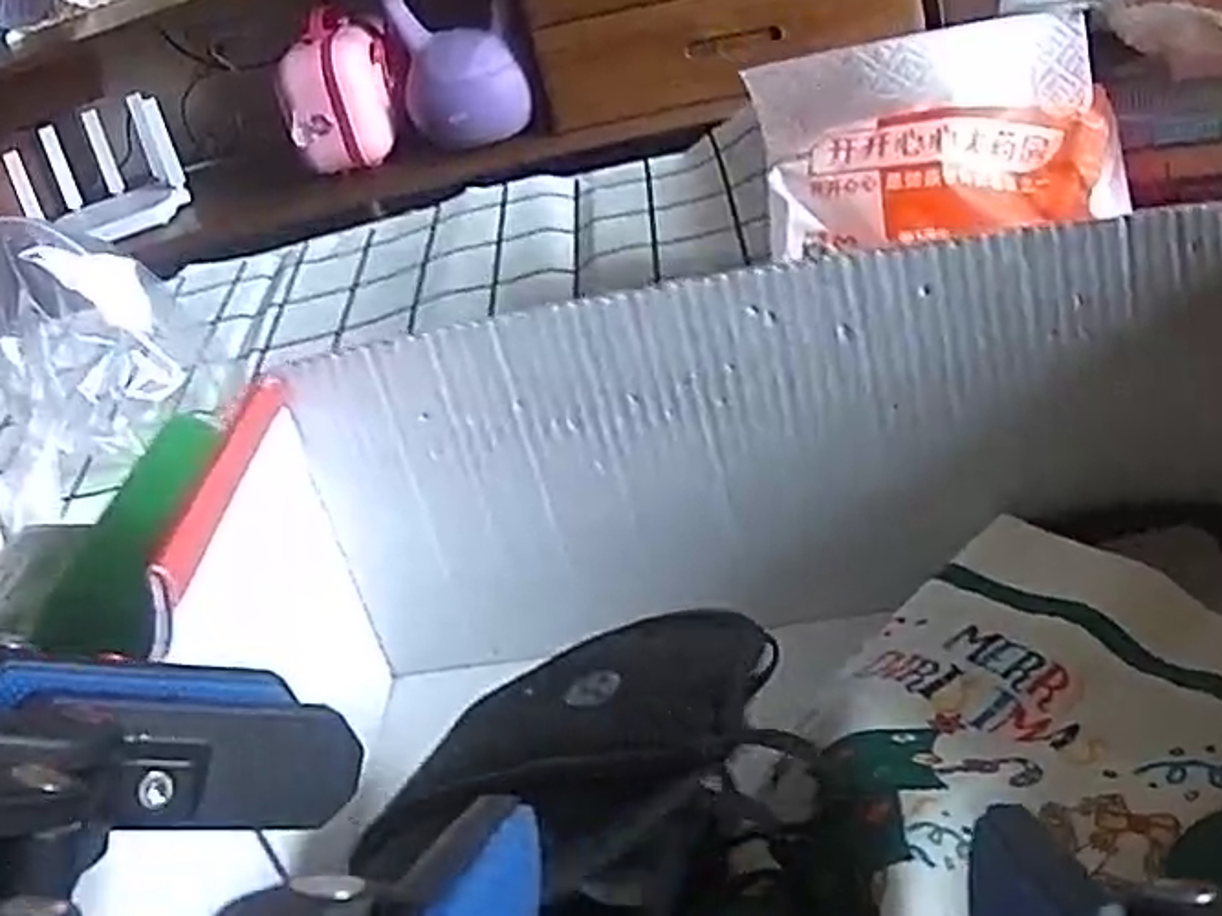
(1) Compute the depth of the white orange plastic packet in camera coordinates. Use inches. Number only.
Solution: 17.2
